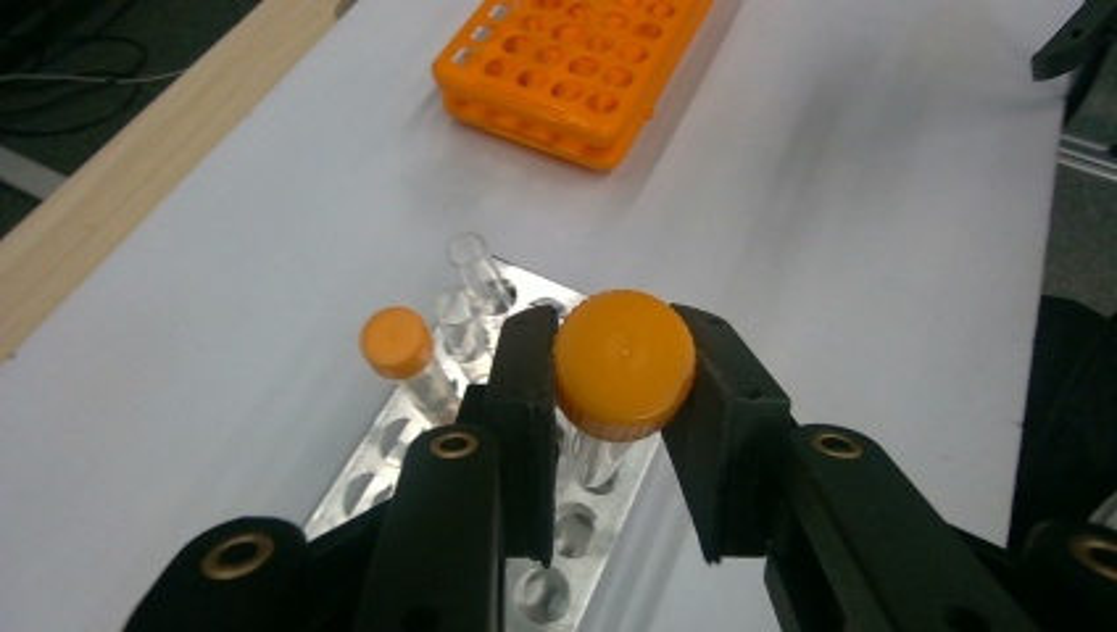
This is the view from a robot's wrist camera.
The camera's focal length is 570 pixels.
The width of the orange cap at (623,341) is 2.1 cm.
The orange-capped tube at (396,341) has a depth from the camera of 17.3 cm.
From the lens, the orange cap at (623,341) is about 8.7 cm away.
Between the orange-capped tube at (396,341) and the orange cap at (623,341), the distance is 10.5 cm.
